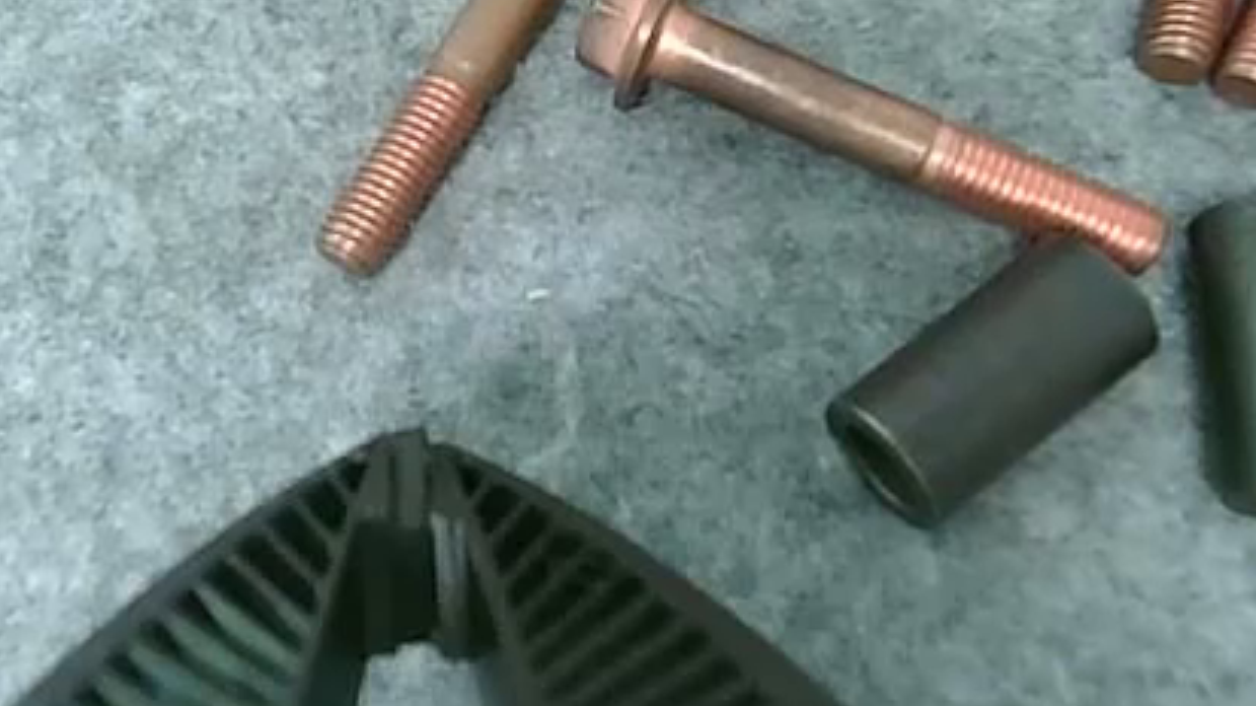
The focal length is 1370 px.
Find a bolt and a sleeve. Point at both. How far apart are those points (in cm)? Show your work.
Bolt: pixel (503, 25), depth ≈ 17.9 cm
Sleeve: pixel (992, 375), depth ≈ 15.0 cm
Difference across the image ≈ 6.9 cm
Depth difference = 17.9 − 15.0 = 2.9 cm
Distance = √(difference across the image² + depth difference²) = √(6.9² + 2.9²) = 7.5 cm
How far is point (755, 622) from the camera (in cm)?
15.4
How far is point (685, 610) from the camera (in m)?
0.101
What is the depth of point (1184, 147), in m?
0.176
